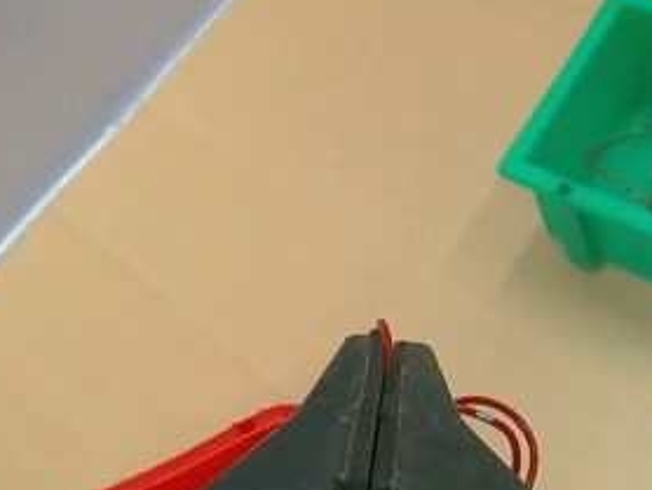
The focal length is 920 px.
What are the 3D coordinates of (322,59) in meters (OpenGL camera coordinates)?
(-0.001, 0.120, -0.602)

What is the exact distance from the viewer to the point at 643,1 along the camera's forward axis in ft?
1.42

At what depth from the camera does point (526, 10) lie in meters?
0.56

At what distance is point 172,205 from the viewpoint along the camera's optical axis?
0.59m

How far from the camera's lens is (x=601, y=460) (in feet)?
1.38

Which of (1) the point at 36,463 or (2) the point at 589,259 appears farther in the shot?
(1) the point at 36,463

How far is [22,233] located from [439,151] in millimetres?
285

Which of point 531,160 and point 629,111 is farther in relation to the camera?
point 629,111

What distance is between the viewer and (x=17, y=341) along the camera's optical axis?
588mm

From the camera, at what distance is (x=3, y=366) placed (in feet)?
1.91

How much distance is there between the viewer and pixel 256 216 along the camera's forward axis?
22.18 inches

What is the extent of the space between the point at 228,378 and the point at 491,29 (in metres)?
0.26

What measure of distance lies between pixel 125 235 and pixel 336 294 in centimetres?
15.6

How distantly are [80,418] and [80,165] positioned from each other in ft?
0.59

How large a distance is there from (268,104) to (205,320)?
150mm

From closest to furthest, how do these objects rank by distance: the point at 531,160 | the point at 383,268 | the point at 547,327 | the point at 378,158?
the point at 531,160, the point at 547,327, the point at 383,268, the point at 378,158

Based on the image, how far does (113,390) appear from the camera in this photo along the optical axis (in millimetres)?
545

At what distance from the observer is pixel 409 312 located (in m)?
0.49

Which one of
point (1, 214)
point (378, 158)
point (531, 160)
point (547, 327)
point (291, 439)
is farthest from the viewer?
point (1, 214)

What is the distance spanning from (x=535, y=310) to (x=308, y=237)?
0.474 ft

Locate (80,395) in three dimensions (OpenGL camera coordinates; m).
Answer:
(-0.141, -0.088, -0.551)

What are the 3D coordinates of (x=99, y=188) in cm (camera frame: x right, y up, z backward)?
(-14.7, 3.7, -62.2)

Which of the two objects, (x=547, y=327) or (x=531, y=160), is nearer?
(x=531, y=160)
